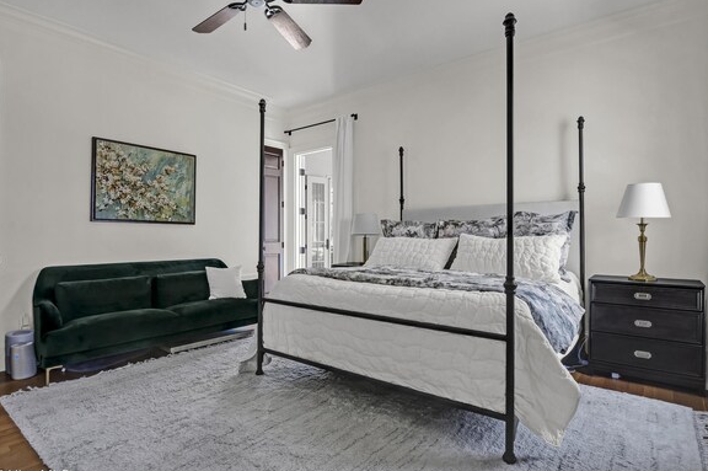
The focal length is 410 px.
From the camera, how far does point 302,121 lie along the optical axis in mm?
5920

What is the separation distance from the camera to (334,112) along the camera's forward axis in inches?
217

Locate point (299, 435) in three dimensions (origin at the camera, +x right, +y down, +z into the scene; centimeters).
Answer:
(-29, 105, 213)

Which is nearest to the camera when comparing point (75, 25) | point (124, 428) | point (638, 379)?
point (124, 428)

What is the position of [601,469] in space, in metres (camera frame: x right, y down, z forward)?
(1.12, 1.05, 1.83)

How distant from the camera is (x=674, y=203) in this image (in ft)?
10.3

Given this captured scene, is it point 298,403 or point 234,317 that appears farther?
point 234,317

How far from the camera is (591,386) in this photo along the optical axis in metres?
2.86

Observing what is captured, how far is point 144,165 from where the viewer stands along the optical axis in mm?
4227

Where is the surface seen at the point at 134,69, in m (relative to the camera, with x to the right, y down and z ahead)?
(-2.24, -1.70, 4.15)

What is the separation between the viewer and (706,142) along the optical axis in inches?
119

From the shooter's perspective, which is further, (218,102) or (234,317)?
(218,102)

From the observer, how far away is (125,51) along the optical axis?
4049 mm

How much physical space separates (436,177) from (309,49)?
73.8 inches

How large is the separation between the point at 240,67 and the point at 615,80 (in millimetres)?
3649

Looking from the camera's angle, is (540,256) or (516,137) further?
(516,137)

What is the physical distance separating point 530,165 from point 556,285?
146cm

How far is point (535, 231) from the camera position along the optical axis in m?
3.33

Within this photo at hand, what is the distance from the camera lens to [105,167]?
3916mm

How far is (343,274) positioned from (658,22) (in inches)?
126

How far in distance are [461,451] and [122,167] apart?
3917mm

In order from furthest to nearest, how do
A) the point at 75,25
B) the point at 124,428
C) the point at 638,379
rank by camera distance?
the point at 75,25 > the point at 638,379 > the point at 124,428

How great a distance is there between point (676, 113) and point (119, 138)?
4914 millimetres
